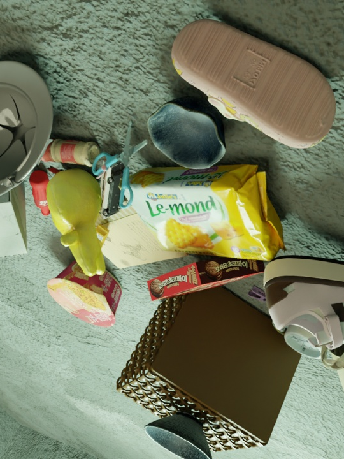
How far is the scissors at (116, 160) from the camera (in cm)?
88.4
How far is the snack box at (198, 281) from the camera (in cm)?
98.4
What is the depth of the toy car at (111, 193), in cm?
97.0
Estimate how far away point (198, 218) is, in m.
0.85
